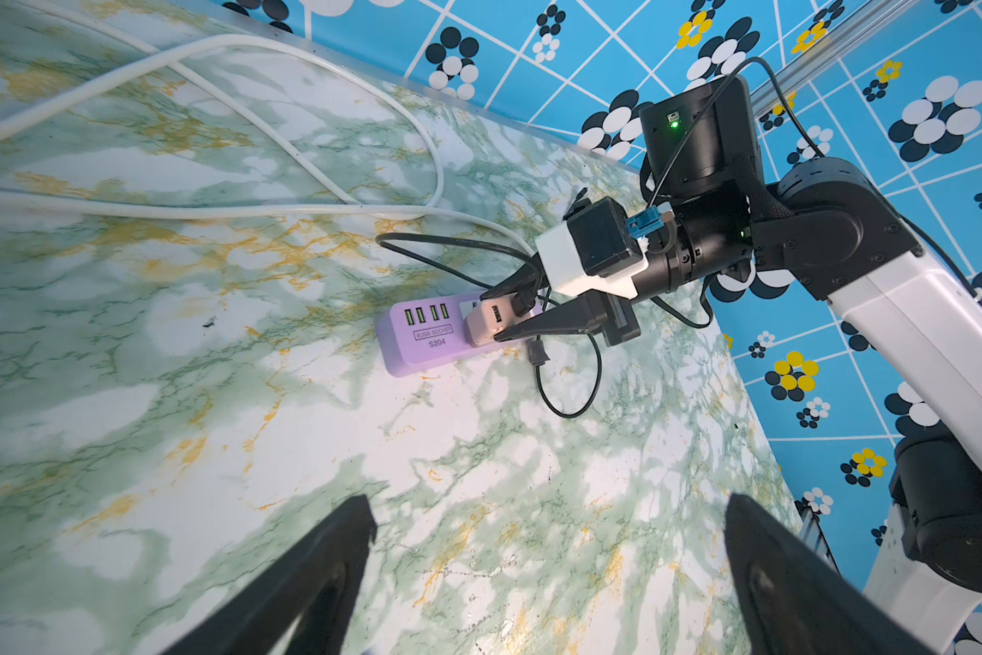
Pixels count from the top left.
Query: Check: the pinkish cube charger at (486, 320) lies to the left of the end effector?
Result: yes
Query: Robot, is the lilac power strip at (424, 337) under 0.49 meters from your finger tips?
Result: yes
Query: From the fingertips, how far forward (along the gripper axis) is the pinkish cube charger at (486, 320)? Use metres. Number only.
Result: 0.183
